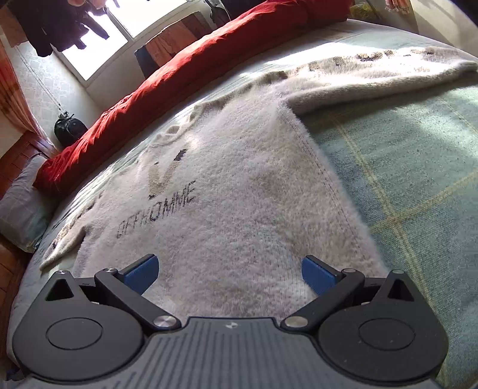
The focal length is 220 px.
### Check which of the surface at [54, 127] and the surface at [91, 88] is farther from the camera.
The surface at [91, 88]

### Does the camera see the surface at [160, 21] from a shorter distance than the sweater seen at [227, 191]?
No

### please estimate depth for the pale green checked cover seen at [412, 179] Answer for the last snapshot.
137 mm

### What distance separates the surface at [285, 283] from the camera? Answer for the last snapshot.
139 mm

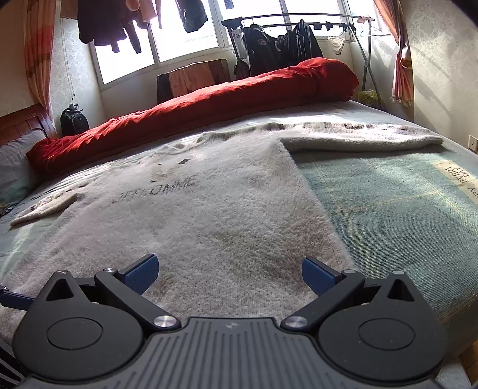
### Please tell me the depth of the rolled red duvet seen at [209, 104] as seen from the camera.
798 mm

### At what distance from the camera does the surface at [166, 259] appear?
195 mm

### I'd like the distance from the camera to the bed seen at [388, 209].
195 mm

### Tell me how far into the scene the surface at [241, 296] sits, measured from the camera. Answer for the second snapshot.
151 mm

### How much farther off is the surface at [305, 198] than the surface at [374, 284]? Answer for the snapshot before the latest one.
94 mm

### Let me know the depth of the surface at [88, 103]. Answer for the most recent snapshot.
1956 mm

